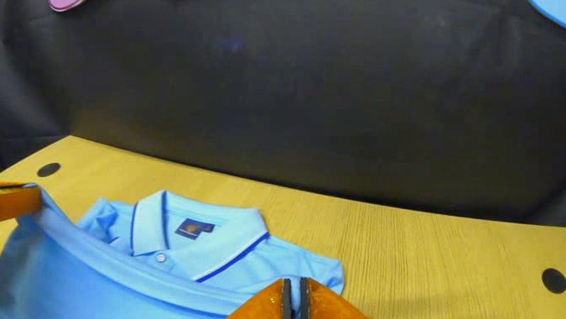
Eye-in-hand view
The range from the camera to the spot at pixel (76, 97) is 39.4 centimetres.
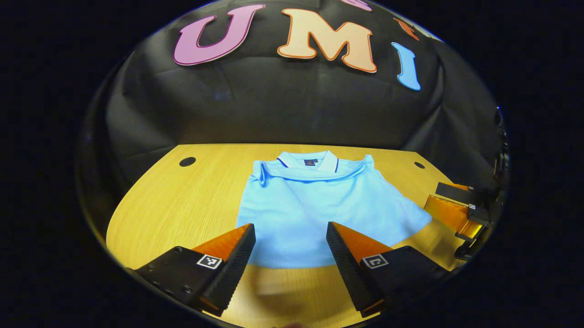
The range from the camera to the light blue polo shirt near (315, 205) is 24.3 centimetres.
